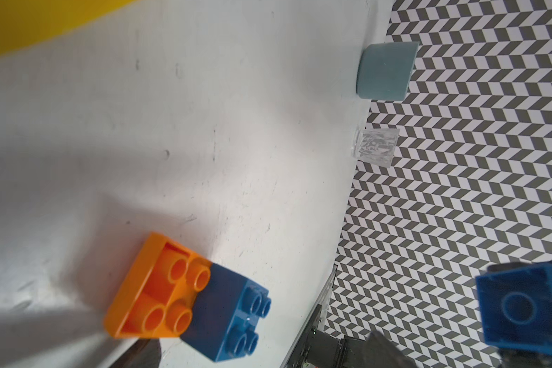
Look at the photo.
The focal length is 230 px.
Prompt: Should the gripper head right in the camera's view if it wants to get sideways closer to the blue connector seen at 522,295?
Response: yes

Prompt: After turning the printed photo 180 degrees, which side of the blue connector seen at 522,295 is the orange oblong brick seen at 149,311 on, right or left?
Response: right

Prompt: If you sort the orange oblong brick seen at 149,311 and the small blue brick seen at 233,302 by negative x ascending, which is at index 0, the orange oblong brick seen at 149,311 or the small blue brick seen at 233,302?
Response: the small blue brick

